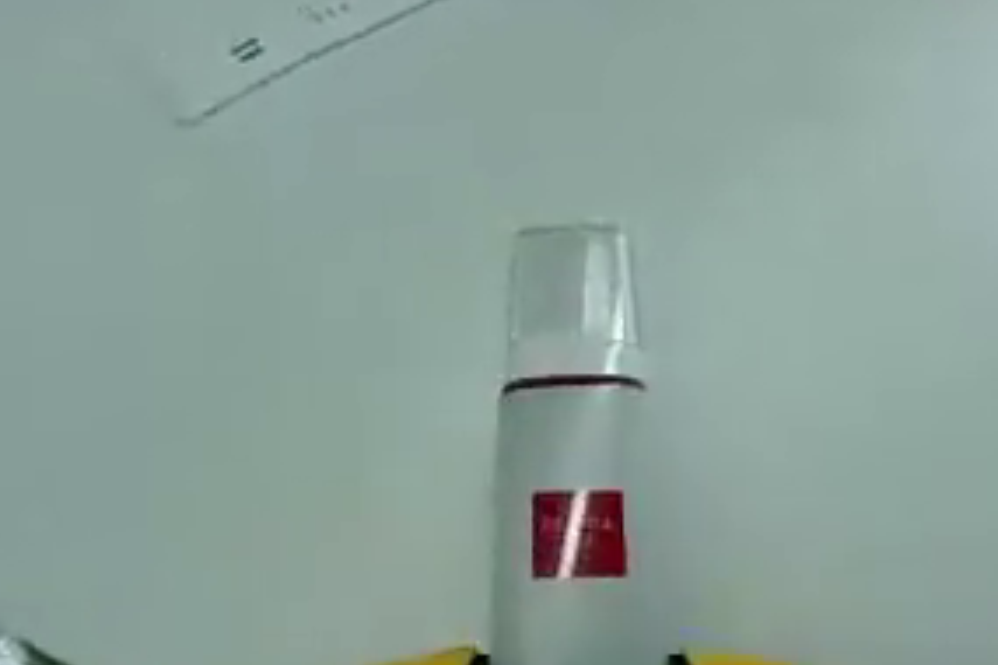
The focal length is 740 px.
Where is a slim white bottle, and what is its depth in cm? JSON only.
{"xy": [576, 530], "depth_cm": 11.0}
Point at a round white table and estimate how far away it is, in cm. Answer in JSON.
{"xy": [891, 145], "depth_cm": 25.1}
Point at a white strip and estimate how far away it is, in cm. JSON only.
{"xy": [418, 5], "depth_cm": 30.1}
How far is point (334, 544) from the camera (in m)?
0.167
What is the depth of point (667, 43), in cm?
28.3
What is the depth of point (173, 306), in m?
0.207
